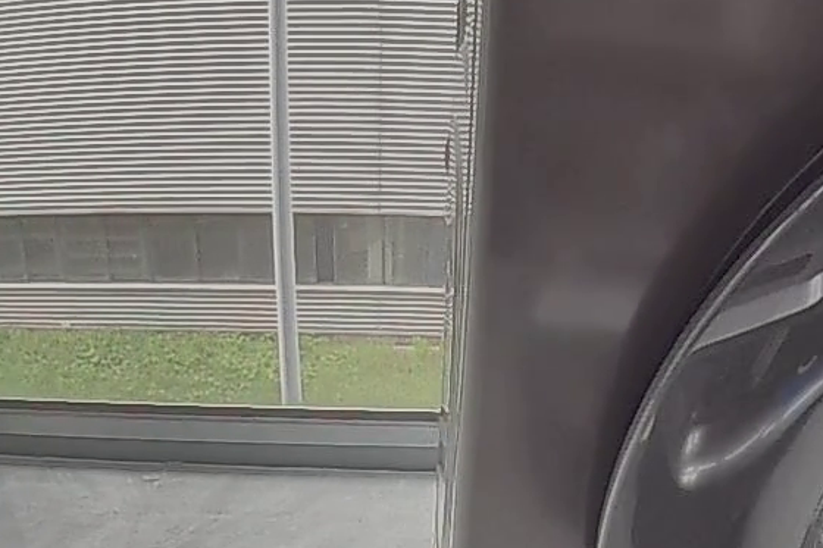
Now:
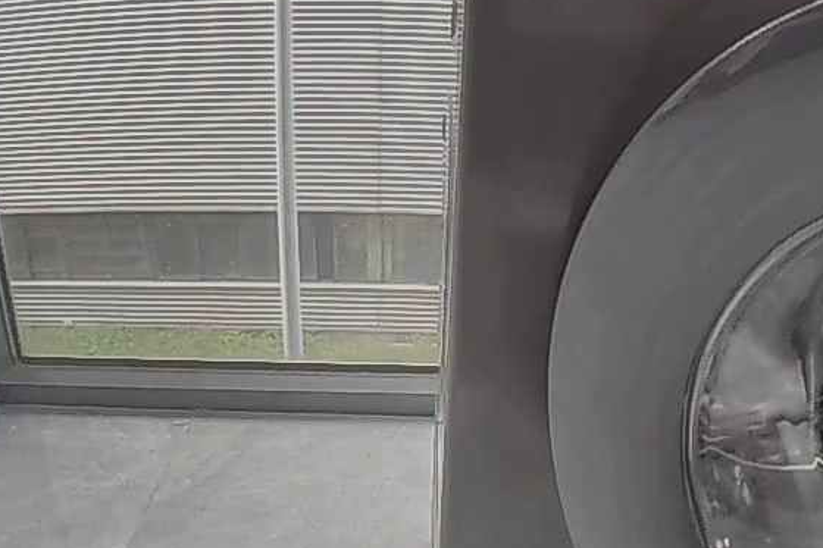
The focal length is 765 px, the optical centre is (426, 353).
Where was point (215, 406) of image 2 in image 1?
[190, 457]
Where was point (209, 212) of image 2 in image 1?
[180, 240]
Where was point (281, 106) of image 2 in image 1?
[276, 107]
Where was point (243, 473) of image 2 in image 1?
[218, 541]
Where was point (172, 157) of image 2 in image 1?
[137, 179]
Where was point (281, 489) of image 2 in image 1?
out of view
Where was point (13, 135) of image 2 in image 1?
out of view
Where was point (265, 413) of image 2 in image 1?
[246, 465]
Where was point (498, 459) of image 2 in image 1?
out of view
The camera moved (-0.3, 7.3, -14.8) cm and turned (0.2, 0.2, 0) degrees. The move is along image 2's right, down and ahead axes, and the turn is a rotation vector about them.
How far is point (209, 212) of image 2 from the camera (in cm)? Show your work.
In image 1: (180, 240)
Lens distortion: too large to triangulate
Depth ≈ 121.3 cm
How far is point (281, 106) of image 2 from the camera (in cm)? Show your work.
In image 1: (276, 107)
Lens distortion: too large to triangulate
Depth ≈ 114.0 cm
